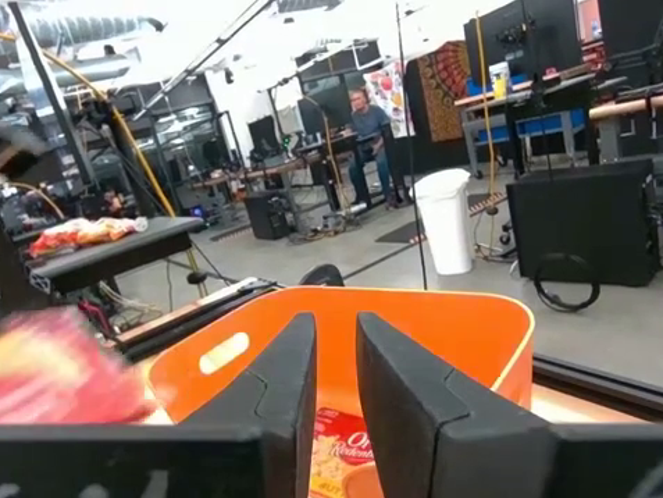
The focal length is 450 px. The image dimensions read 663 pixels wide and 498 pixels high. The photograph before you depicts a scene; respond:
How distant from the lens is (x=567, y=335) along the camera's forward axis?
1885 mm

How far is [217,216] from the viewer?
5375 mm

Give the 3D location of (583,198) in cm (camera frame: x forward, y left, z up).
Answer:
(214.1, -114.2, 23.1)

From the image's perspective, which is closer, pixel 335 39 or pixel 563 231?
pixel 563 231

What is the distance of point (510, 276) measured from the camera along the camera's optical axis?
2.58 m

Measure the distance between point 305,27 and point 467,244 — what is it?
352.0cm

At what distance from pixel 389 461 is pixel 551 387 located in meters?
0.40

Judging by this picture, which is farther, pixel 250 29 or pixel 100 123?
pixel 250 29

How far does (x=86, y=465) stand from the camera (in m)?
0.03

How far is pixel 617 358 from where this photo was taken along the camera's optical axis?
66.24 inches

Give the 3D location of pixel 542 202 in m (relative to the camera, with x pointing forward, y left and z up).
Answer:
(2.260, -1.016, 0.225)

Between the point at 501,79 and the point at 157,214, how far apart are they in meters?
2.46

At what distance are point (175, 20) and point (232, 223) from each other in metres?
2.31

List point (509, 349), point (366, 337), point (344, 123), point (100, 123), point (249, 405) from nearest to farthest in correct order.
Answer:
1. point (249, 405)
2. point (366, 337)
3. point (509, 349)
4. point (100, 123)
5. point (344, 123)

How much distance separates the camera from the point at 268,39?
5123 millimetres

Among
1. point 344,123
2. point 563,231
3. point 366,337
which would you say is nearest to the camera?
point 366,337

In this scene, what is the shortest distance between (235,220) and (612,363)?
14.582ft

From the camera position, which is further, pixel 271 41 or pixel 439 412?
pixel 271 41

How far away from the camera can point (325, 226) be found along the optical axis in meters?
4.42

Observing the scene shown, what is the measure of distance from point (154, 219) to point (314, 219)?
10.860ft

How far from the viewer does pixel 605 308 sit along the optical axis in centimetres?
202.3

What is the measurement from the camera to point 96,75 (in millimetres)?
4480

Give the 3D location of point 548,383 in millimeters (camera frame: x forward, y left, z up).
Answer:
(432, -200, -124)
